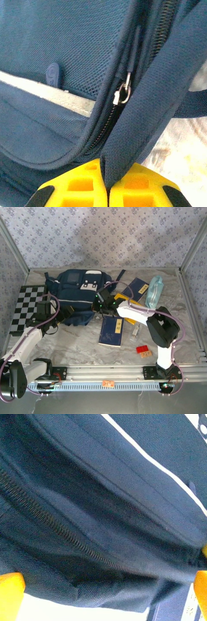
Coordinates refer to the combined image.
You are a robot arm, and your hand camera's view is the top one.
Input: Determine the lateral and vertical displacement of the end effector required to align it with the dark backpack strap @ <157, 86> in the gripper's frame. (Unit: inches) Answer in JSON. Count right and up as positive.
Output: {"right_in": 1, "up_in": 2}
